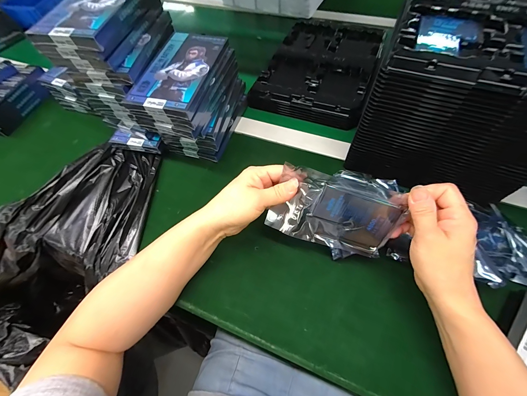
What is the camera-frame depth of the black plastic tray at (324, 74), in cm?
51.4
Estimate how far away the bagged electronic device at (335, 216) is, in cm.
28.9
